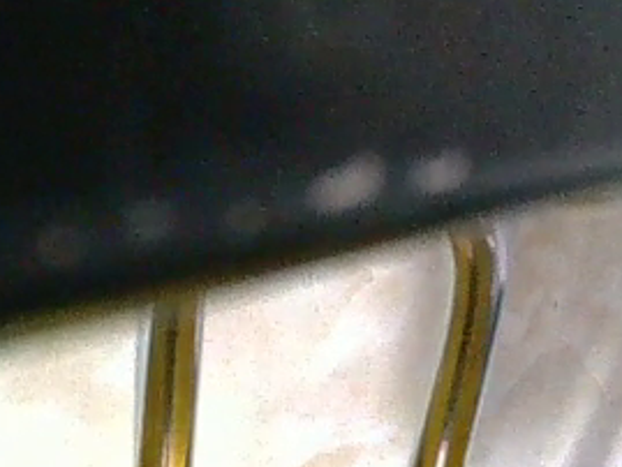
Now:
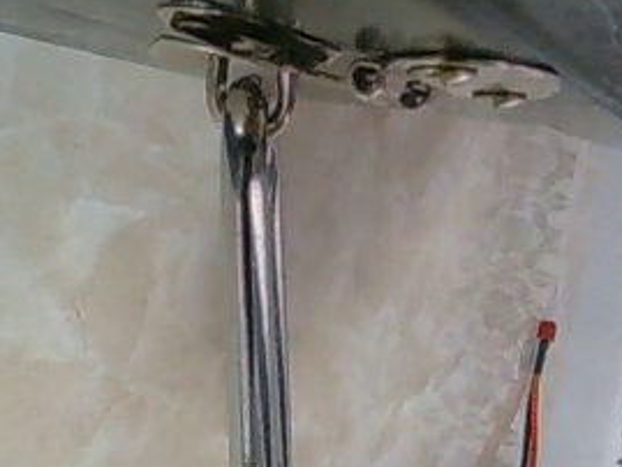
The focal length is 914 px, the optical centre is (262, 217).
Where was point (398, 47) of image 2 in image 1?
moved
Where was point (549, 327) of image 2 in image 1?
out of view
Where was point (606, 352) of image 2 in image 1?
out of view
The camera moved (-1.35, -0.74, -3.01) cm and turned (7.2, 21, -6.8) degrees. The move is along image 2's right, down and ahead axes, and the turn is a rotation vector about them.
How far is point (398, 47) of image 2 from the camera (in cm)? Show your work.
Same point in image 1: it moved, so can't triangulate
Estimated depth ≈ 7.3 cm
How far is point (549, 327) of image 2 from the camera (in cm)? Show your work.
Same point in image 1: out of view, so can't triangulate
Estimated depth ≈ 50.0 cm
